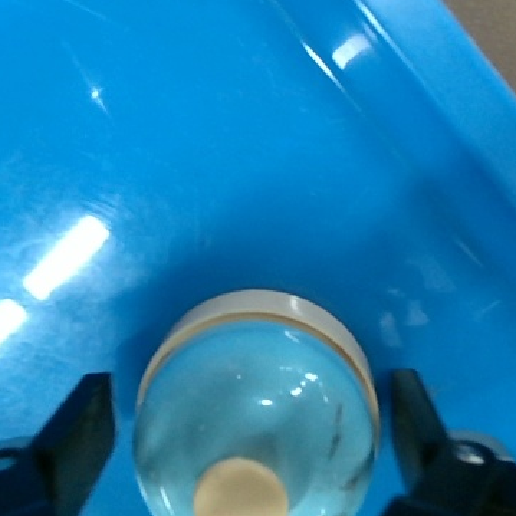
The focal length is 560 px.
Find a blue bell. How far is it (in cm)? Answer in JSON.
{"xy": [256, 413], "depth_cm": 12.0}
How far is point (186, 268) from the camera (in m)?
0.152
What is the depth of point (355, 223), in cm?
14.7
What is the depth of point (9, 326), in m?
0.155
